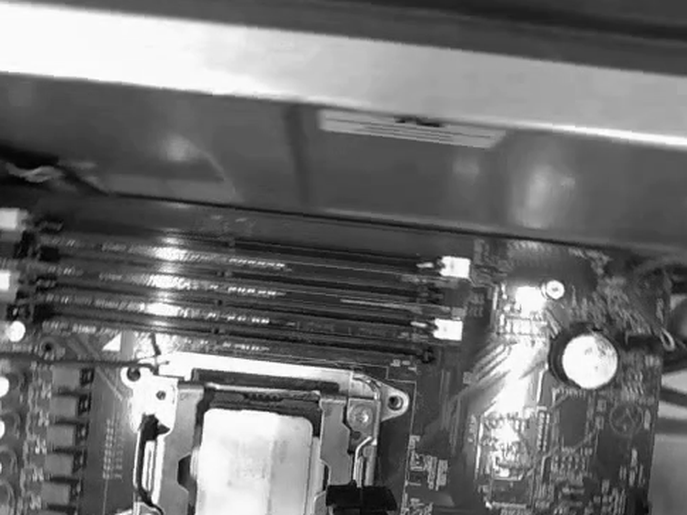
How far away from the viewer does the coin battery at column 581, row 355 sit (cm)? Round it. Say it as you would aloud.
Twenty centimetres
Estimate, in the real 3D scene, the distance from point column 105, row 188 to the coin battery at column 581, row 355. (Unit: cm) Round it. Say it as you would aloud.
Eighteen centimetres
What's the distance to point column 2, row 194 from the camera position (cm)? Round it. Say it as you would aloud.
Twenty centimetres
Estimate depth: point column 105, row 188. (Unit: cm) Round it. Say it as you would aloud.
Twenty centimetres
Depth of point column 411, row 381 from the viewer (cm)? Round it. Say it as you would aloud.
Twenty centimetres
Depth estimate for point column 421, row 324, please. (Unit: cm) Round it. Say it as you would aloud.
Twenty centimetres
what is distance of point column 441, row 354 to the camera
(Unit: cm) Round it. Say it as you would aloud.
Nineteen centimetres
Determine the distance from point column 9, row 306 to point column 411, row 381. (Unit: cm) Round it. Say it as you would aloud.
Fourteen centimetres
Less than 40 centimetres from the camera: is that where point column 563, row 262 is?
Yes
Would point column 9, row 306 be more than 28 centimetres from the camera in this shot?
No
